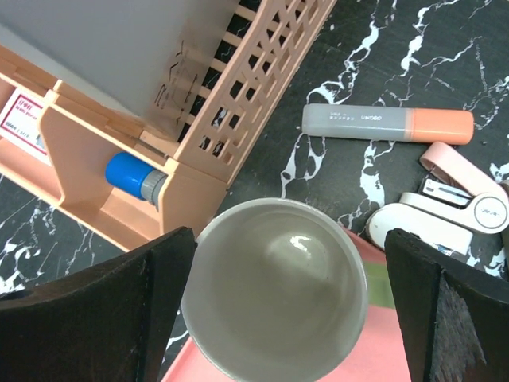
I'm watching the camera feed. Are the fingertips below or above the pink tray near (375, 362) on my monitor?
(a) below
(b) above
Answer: b
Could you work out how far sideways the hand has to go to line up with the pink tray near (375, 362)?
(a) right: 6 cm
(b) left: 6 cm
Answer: a
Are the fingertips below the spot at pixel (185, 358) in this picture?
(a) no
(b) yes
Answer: a
